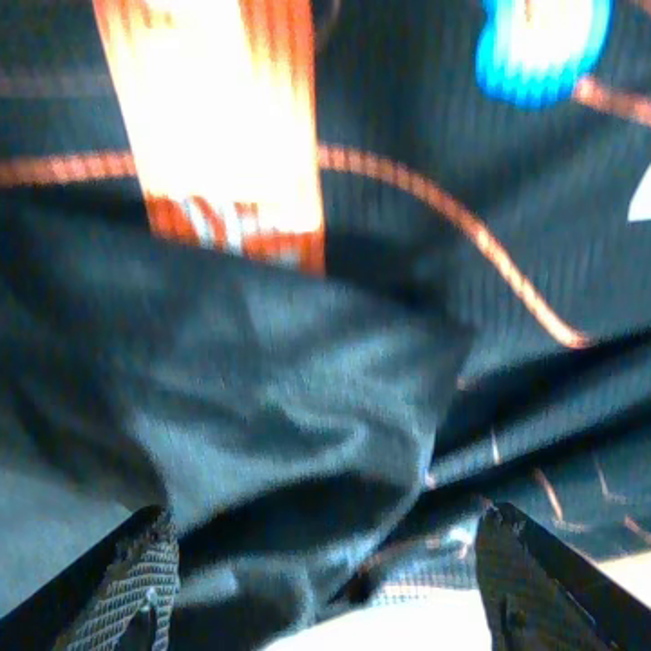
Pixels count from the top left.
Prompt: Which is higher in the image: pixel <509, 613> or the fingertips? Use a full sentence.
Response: In the image, the fingertips appear higher than pixel <509, 613>.

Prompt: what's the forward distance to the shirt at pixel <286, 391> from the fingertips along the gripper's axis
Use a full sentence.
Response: Moving straight along its axis, the tool tip reaches the level of the shirt at pixel <286, 391> after 10 mm.

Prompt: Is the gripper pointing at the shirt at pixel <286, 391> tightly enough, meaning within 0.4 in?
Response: No.

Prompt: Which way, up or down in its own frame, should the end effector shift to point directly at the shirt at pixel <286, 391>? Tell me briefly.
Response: Go up.

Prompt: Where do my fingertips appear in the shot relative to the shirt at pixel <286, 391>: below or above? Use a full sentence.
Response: The fingertips appear below the shirt at pixel <286, 391> in the shot.

